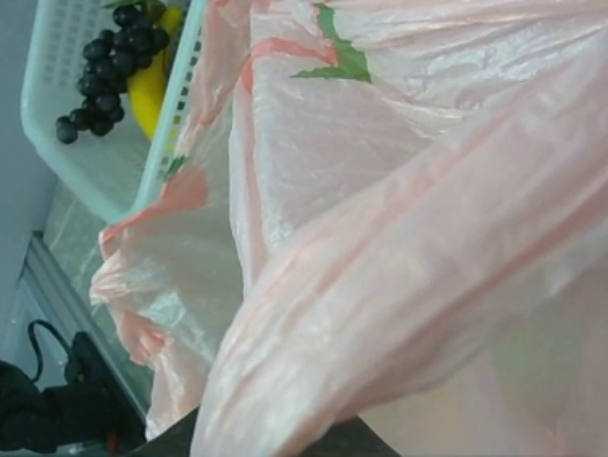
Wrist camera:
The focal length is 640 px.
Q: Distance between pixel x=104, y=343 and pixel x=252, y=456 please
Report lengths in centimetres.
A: Around 67.8 centimetres, point to point.
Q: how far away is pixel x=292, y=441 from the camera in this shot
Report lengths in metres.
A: Pixel x=292, y=441 sits about 0.080 metres away.
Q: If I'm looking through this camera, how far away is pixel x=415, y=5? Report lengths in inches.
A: 9.5 inches, roughly.
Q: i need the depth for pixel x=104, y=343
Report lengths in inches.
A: I'd say 28.0 inches.
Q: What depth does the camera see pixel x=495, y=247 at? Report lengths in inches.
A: Around 3.6 inches.
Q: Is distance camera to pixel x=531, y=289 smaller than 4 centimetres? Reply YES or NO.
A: NO
